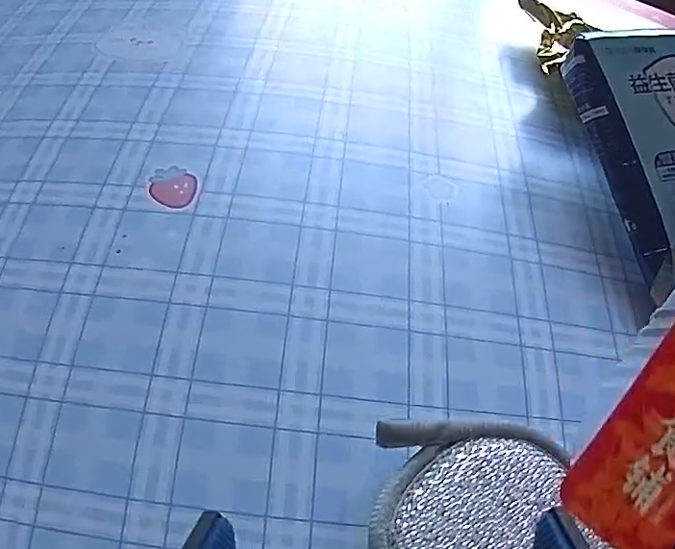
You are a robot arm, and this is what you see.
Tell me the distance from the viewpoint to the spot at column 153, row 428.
212 mm
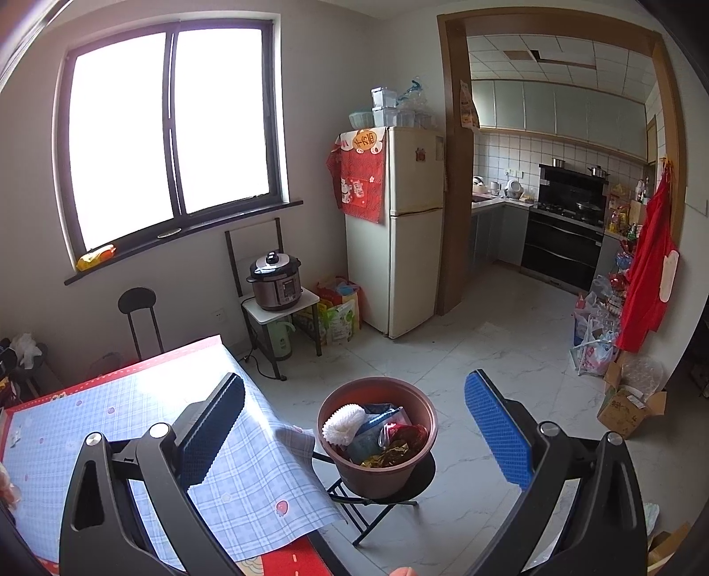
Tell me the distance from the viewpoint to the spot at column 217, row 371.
635 mm
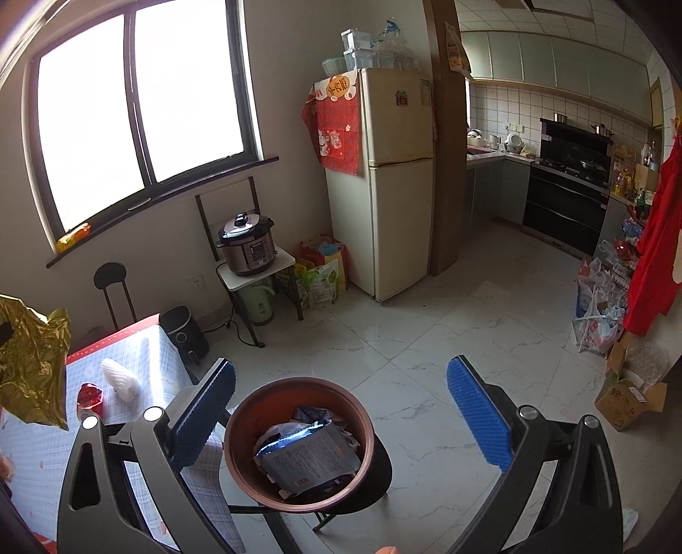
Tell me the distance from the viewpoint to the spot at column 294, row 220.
1723 mm
